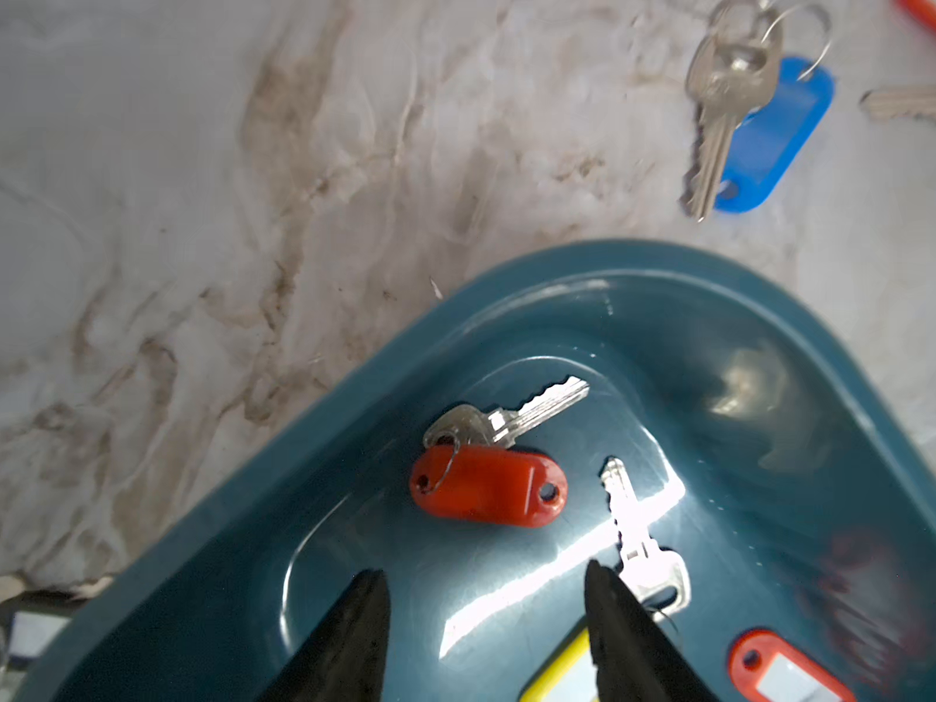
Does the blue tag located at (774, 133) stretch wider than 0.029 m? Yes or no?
no
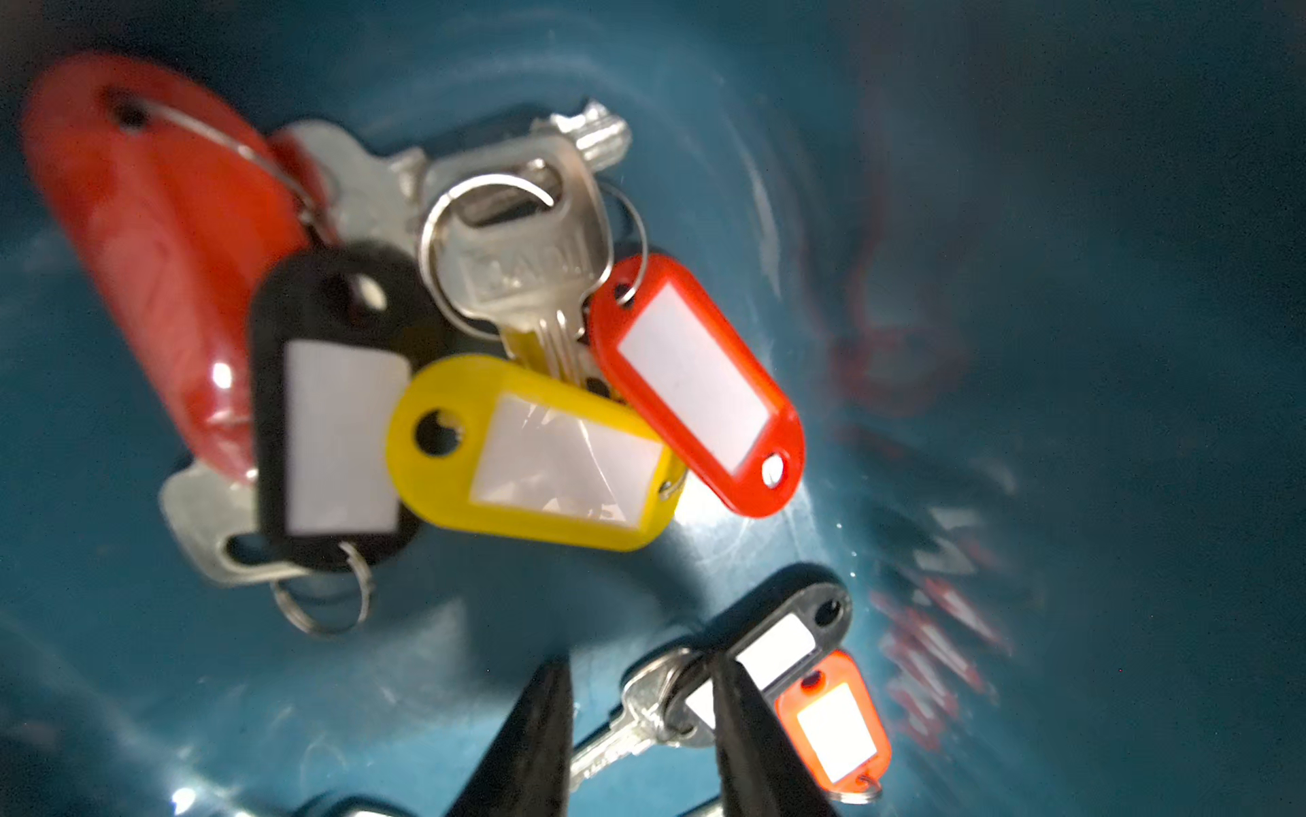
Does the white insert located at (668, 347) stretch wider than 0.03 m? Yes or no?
no
